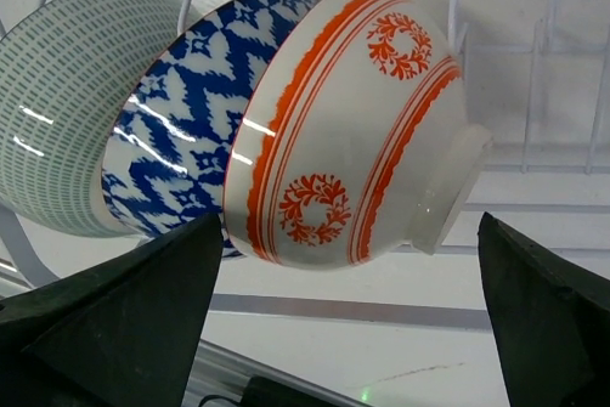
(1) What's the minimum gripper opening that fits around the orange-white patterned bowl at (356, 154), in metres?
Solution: About 0.073m across.
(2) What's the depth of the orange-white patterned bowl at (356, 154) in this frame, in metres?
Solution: Somewhere near 0.136m.
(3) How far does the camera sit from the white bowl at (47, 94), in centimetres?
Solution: It's 15.3cm away.
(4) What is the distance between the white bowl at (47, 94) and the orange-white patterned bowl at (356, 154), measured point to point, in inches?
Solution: 4.1in
